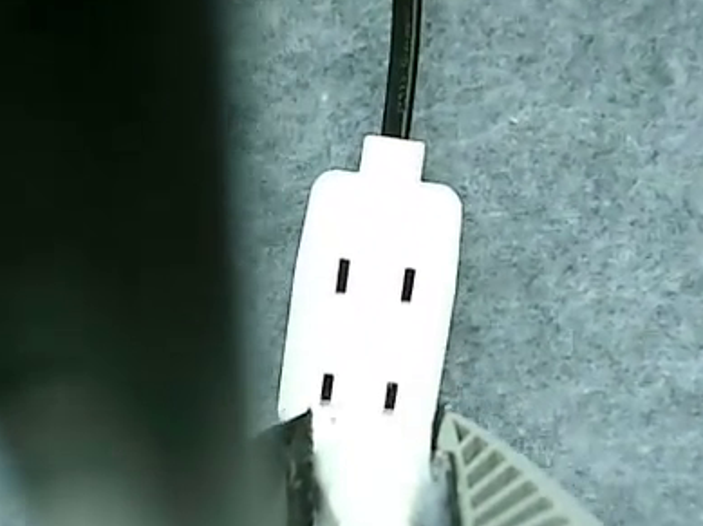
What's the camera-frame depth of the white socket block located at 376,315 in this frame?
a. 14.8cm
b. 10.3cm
a
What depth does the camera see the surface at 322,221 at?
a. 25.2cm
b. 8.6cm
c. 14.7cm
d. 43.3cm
c
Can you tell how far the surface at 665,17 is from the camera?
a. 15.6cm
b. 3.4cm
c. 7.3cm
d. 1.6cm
a
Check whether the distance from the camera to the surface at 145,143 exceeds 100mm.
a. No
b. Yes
b
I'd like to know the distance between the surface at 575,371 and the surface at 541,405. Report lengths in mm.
10mm
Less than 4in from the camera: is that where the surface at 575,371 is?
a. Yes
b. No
b
